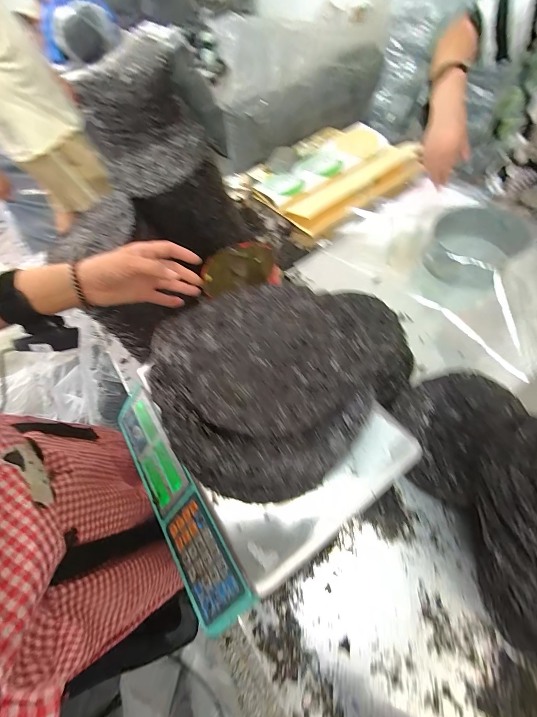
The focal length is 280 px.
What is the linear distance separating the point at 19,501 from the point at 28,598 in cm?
7.2

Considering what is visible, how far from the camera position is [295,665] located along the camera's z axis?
40.2cm

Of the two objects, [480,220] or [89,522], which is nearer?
[89,522]

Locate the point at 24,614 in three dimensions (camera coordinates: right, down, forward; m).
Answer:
(-0.157, 0.164, 0.180)

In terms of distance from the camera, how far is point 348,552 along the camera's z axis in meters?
0.46

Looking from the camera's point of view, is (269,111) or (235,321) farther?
(269,111)

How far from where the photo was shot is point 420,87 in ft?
5.43

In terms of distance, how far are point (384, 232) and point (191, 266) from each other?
0.65 metres

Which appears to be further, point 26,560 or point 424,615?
point 424,615

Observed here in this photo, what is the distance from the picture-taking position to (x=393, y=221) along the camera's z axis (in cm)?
78.9

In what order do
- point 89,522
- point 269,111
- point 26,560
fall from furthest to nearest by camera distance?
point 269,111 → point 89,522 → point 26,560

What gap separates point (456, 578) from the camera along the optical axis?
0.42 m

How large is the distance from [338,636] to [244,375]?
17.38 inches

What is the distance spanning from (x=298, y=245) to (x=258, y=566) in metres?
0.80

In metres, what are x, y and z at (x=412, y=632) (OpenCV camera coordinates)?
(0.205, 0.391, 0.401)

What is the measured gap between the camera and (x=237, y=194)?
0.94m

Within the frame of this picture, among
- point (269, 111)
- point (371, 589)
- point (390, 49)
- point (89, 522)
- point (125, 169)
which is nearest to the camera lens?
point (89, 522)

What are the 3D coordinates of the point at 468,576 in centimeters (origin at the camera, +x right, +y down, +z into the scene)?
(29.8, 32.3, 41.7)

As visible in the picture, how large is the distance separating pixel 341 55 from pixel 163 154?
3.080 feet

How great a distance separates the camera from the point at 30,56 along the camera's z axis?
97.0 cm

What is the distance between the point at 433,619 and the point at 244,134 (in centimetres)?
143.1

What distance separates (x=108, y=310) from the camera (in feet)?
1.71

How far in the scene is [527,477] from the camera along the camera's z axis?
1.013 ft
